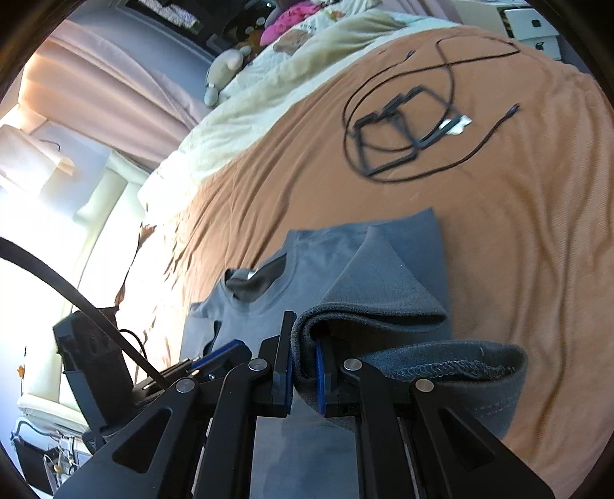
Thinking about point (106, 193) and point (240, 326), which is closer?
point (240, 326)

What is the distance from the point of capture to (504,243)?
16.5 centimetres

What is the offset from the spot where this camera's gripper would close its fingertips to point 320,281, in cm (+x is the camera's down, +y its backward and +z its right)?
(-1.3, -13.7, 1.8)

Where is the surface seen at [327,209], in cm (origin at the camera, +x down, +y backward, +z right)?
(-7.3, -34.0, 3.5)

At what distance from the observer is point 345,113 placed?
0.397 metres

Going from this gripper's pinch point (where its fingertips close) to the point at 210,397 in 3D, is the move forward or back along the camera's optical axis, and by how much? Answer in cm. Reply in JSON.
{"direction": "back", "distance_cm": 6.4}

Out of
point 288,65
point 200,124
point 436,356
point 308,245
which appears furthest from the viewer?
point 200,124

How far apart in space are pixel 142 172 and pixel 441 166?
1.689 metres

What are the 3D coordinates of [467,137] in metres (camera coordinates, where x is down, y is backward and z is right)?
(-0.152, -0.215, 0.203)

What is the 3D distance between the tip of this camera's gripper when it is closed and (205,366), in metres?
0.097

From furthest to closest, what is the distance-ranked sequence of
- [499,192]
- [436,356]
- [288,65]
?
[288,65] > [499,192] > [436,356]

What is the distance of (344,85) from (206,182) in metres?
0.567

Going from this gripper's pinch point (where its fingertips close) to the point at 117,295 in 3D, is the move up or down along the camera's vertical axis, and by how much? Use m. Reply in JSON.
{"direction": "down", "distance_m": 0.138}

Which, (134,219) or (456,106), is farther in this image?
(134,219)

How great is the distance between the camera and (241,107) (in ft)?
2.417

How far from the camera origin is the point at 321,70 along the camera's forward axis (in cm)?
59.7

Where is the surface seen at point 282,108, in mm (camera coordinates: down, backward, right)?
(-488, -657, -66)

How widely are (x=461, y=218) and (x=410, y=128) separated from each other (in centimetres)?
16.5

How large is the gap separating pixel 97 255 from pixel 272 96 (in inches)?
46.59

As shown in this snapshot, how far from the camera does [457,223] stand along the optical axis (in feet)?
0.677

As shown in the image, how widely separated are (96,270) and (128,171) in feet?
2.352

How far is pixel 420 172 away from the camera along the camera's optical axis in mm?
252

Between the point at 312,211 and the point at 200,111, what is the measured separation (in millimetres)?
1114

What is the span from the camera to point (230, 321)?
33.9 centimetres

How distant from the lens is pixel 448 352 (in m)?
0.101

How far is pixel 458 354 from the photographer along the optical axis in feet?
0.316

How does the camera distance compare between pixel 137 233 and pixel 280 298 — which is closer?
pixel 280 298
